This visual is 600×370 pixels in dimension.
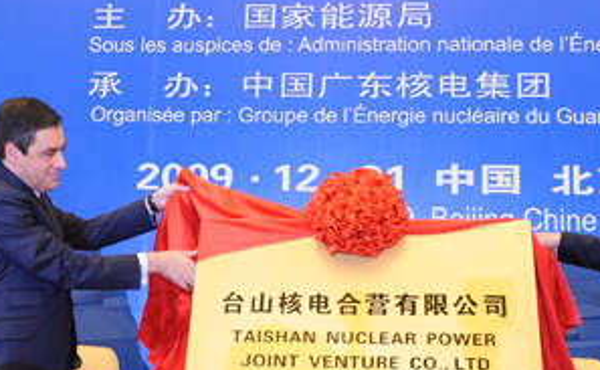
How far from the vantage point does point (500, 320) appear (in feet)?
7.37

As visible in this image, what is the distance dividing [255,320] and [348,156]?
8.88ft

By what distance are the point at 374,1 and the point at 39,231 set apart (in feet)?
9.48

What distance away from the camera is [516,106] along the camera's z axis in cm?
482

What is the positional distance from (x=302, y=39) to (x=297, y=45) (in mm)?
42

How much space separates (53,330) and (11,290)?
17cm

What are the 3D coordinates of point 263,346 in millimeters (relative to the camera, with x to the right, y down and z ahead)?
(-93, 423, 2315)

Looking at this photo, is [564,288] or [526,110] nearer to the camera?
[564,288]

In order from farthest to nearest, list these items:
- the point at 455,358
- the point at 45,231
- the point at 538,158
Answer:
the point at 538,158
the point at 45,231
the point at 455,358

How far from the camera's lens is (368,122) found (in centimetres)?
497

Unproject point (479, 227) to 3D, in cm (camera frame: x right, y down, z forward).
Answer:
(50, 12, 238)

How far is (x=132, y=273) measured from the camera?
270 cm

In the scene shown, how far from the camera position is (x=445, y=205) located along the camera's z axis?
481cm

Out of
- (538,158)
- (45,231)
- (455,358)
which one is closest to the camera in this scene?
(455,358)

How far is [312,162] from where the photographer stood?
4984 mm

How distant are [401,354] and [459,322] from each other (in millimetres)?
176

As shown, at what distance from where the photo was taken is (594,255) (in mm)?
2705

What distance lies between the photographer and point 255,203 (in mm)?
2699

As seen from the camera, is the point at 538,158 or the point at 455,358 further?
the point at 538,158

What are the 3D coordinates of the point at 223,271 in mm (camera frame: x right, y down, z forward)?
(-205, 237, 2422)

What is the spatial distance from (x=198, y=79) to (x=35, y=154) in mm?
2366

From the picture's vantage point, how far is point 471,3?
496 centimetres
